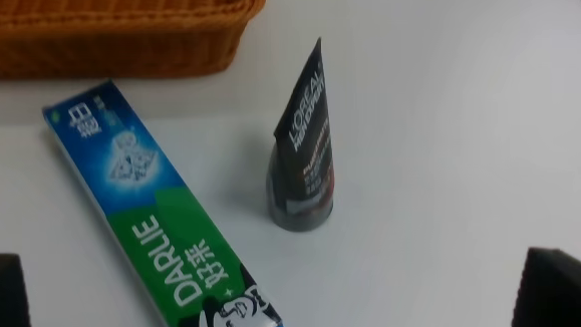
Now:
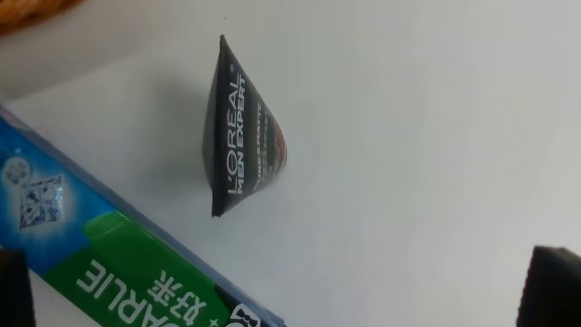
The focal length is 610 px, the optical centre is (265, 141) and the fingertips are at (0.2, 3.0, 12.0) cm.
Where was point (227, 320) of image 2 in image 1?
[240, 294]
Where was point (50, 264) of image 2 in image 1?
[118, 208]
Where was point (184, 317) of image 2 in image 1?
[205, 280]
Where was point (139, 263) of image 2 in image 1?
[187, 229]
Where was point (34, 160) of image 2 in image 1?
[140, 138]
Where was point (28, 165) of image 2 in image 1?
[135, 139]
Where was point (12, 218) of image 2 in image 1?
[107, 169]
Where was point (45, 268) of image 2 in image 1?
[113, 209]
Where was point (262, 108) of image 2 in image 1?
[327, 129]
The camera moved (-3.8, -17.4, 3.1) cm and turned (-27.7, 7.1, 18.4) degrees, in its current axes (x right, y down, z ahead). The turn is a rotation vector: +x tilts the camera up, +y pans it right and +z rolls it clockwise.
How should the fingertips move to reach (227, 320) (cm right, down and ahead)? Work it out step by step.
In image 1: (240, 294)
Lens distortion: small
With the camera's turn undone = (240, 294) rotated by (27.7, -7.1, -18.4) degrees = (166, 11)
Shift in y = 11 − 320 = -309 px
Pixels from centre = 11 − 141 = -130 px
Depth = (focal length × move down − pixels from centre × move ahead) ÷ shift = (610 × (-17.4) − (-130) × 3.1) ÷ (-309) = (-10614 − (-403)) ÷ (-309) = -10211 ÷ (-309) = 33.0 cm
Right of the camera = (x − centre x) × depth ÷ focal length = (227 − 265) × 33.0 ÷ 610 = -2.1 cm
Down from the camera = (y − centre y) × depth ÷ focal length = (320 − 141) × 33.0 ÷ 610 = 9.7 cm
Offset = (right, down, depth) − fingertips = (-2.1, 9.7, 33.0) − (0.2, 3.0, 12.0) = (-2.3, 6.7, 21.0) cm
Is that point where the fingertips would close? no
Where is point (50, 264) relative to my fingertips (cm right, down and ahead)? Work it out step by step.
In image 1: (118, 208)
Lens distortion: small
With the camera's turn undone = (118, 208) rotated by (27.7, -7.1, -18.4) degrees = (7, -34)
Shift in y = -34 − 264 = -298 px
Pixels from centre = -34 − 141 = -175 px
Depth = (focal length × move down − pixels from centre × move ahead) ÷ shift = (610 × (-17.4) − (-175) × 3.1) ÷ (-298) = (-10614 − (-542.5)) ÷ (-298) = -10071.5 ÷ (-298) = 33.8 cm
Right of the camera ≈ -11.8 cm
Down from the camera ≈ 6.7 cm
Offset = (right, down, depth) − fingertips = (-11.8, 6.7, 33.8) − (0.2, 3.0, 12.0) = (-12.0, 3.7, 21.8) cm
Is that point where the fingertips would close? no
